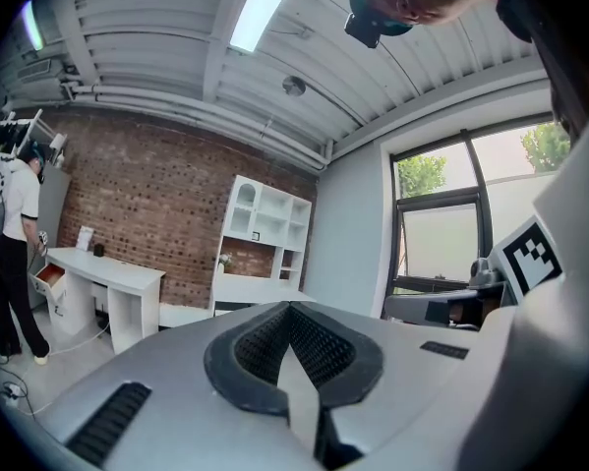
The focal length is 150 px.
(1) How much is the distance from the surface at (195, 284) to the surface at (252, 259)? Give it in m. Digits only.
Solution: 0.73
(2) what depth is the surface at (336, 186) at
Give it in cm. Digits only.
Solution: 198
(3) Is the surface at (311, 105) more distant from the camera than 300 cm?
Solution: no
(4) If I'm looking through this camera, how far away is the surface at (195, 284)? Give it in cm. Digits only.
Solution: 143
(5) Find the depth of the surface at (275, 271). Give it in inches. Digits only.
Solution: 68
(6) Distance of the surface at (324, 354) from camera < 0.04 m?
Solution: no
